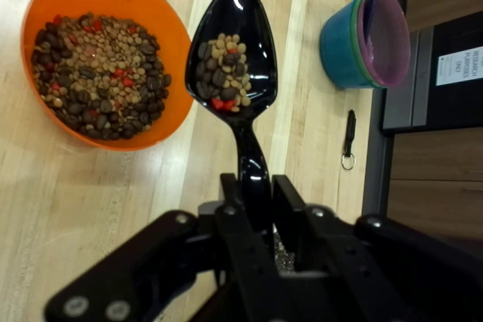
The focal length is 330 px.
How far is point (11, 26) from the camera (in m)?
0.220
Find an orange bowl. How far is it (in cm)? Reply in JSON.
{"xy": [152, 12], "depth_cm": 24.3}
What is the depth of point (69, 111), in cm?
21.8
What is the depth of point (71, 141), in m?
0.237
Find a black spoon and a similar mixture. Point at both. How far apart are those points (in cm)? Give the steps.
Black spoon: pixel (233, 17), depth ≈ 16.8 cm
Similar mixture: pixel (223, 86), depth ≈ 17.0 cm
Difference across the image ≈ 3.5 cm
Depth difference = 17.0 − 16.8 = 0.2 cm
Distance = √(difference across the image² + depth difference²) = √(3.5² + 0.2²) = 3.5 cm
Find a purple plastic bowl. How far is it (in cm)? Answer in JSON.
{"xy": [384, 50], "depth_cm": 45.1}
